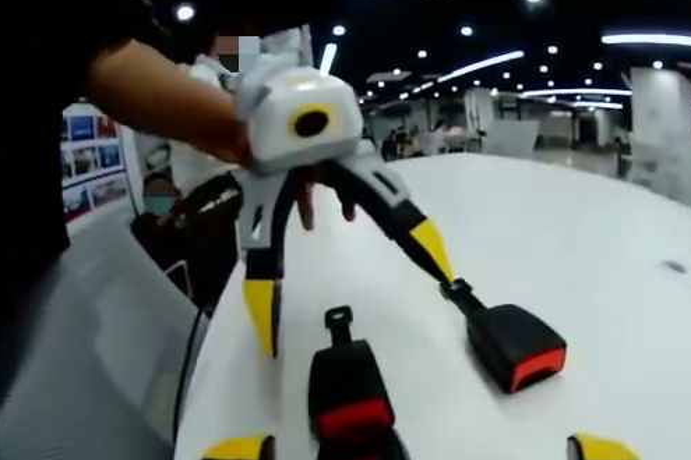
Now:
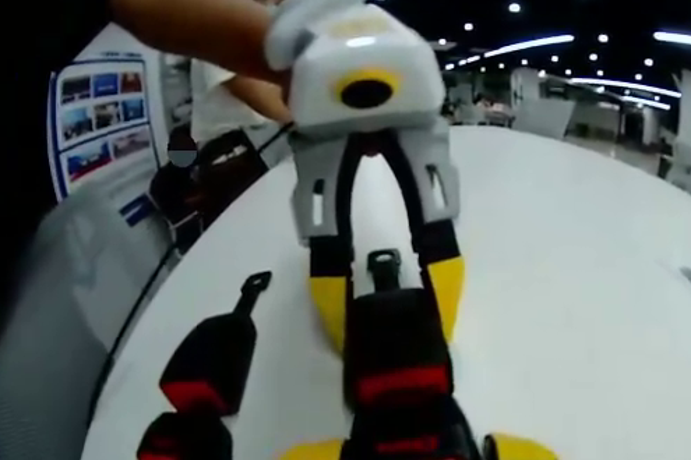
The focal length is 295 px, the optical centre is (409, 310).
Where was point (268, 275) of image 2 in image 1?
[348, 309]
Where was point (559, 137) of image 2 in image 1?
[521, 155]
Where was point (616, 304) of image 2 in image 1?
[627, 294]
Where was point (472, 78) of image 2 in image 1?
[426, 105]
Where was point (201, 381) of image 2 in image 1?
[373, 399]
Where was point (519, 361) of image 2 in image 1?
[584, 341]
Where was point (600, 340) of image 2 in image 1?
[626, 319]
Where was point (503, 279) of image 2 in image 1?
[547, 289]
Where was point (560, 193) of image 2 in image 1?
[553, 213]
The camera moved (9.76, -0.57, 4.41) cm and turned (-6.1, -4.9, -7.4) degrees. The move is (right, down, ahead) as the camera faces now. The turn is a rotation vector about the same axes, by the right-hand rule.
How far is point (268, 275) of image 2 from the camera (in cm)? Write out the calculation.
Same point in image 1: (348, 309)
Lens distortion: too large to triangulate
Depth ≈ 25.2 cm
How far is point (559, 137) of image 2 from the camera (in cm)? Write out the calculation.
Same point in image 1: (521, 155)
Lens distortion: too large to triangulate
Depth ≈ 104.3 cm
